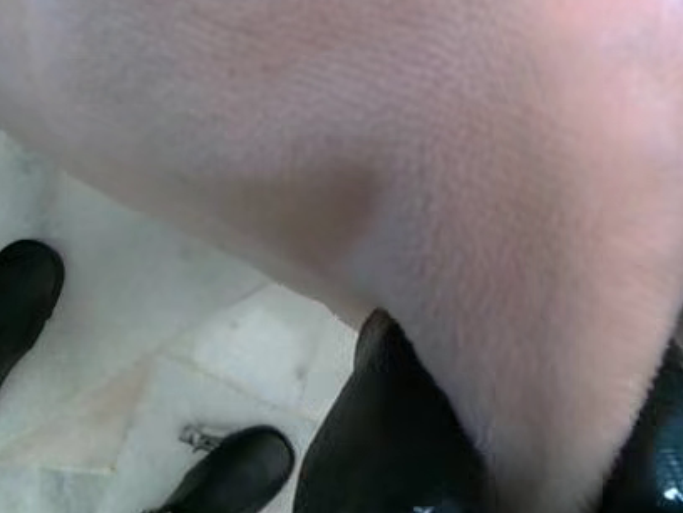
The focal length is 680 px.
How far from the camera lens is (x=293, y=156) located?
2.46 inches

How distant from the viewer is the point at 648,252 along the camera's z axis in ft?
0.183

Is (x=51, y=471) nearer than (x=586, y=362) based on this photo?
No

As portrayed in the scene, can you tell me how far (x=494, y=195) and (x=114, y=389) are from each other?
642 mm

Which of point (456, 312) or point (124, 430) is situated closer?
point (456, 312)

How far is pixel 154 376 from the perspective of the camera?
2.097 feet

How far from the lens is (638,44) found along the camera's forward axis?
0.054 metres

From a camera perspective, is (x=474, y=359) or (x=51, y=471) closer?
(x=474, y=359)

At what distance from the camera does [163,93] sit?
2.58 inches

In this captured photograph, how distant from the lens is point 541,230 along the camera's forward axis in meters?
0.054

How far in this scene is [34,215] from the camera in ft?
2.139

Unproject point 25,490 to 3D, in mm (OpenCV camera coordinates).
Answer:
(-299, 221, 645)

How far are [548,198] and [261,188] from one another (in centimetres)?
2.7

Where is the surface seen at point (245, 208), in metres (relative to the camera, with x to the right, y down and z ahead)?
(-0.010, -0.005, 0.069)

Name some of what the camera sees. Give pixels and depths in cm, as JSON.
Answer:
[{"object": "fabric", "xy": [524, 374], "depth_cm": 5.6}]

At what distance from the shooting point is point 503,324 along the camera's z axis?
57 mm

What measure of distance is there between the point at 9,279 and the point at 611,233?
65.6cm

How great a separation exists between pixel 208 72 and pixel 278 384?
60.1cm
